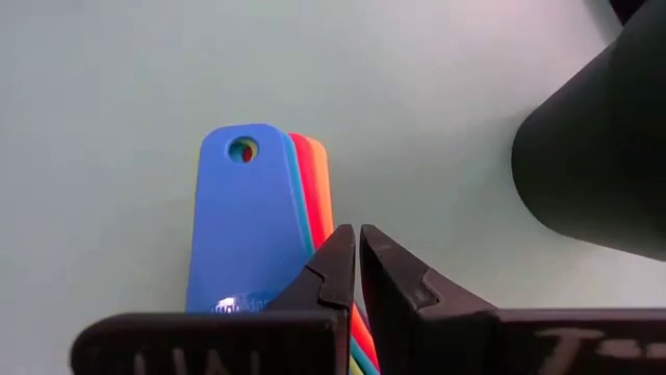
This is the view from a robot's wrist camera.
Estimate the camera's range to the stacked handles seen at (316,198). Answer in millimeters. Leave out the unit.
124
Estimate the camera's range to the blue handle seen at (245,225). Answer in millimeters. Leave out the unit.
107
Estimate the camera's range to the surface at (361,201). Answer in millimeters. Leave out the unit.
178
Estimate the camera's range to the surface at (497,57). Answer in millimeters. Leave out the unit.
199
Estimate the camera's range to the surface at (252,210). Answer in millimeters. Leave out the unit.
109
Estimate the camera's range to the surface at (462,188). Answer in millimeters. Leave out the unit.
185
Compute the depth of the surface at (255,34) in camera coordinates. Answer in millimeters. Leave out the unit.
184
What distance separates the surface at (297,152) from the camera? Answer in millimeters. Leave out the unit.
126
